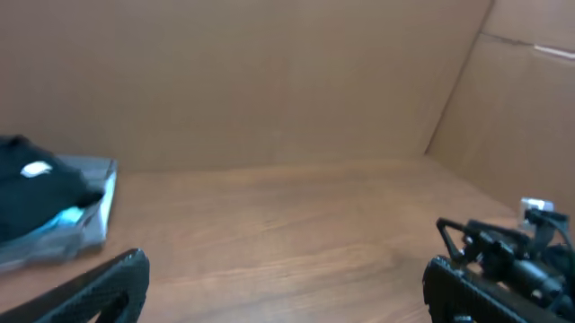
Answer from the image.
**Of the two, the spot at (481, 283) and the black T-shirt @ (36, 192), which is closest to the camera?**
the spot at (481, 283)

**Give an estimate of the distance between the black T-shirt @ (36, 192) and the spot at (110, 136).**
24.6 cm

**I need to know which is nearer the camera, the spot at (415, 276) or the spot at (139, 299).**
the spot at (139, 299)

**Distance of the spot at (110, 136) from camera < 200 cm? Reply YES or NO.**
YES

